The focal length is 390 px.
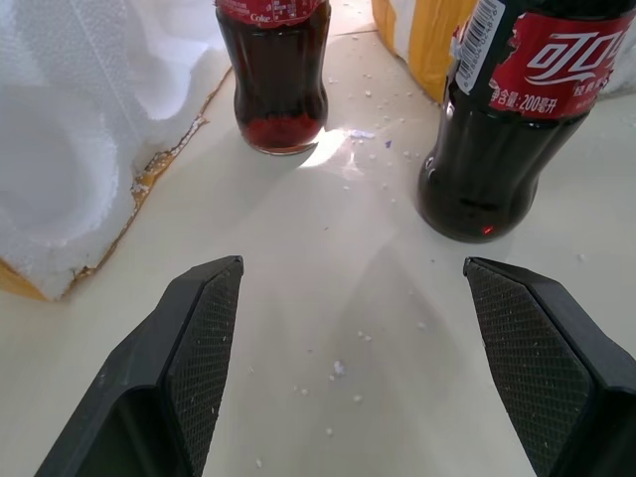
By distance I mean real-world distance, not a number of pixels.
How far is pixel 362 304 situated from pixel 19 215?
6.03 inches

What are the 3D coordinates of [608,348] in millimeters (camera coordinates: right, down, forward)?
(47, 18, 62)

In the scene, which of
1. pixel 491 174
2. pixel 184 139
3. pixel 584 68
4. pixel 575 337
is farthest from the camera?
pixel 184 139

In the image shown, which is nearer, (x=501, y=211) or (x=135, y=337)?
(x=135, y=337)

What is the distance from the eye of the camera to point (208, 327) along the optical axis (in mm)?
76

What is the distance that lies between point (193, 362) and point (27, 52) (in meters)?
0.15

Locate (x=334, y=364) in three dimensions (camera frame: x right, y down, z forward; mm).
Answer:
(7, 53, 168)

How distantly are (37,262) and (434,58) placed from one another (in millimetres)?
244

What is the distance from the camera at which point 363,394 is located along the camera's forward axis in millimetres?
160

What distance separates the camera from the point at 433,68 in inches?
9.80

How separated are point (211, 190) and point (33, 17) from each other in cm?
11.1

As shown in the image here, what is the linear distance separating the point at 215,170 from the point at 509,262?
0.17 meters

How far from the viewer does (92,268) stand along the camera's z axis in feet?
0.66

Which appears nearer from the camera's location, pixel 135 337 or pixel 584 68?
pixel 135 337

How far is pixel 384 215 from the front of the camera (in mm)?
217

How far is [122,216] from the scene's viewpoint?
0.21m

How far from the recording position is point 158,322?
0.223 ft

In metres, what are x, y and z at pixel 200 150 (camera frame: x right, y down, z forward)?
(-0.076, -0.057, 0.254)

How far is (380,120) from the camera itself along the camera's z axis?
25.9 cm

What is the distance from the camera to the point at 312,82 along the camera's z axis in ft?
0.70

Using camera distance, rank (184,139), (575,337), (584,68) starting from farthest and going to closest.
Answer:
(184,139)
(584,68)
(575,337)

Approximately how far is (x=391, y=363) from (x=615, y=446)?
11.2cm

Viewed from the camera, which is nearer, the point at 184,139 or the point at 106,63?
the point at 106,63
